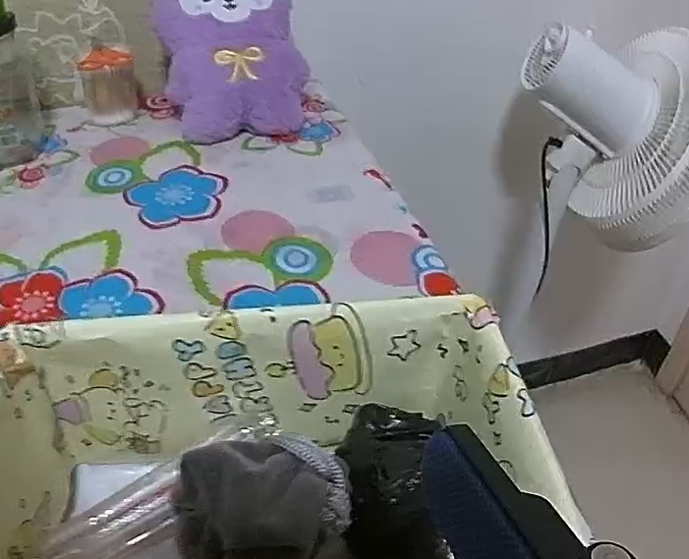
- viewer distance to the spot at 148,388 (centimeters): 23
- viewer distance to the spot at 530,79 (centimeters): 67
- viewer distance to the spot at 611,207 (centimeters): 66
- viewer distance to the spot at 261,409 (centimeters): 25
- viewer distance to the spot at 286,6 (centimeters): 56
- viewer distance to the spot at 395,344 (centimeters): 24
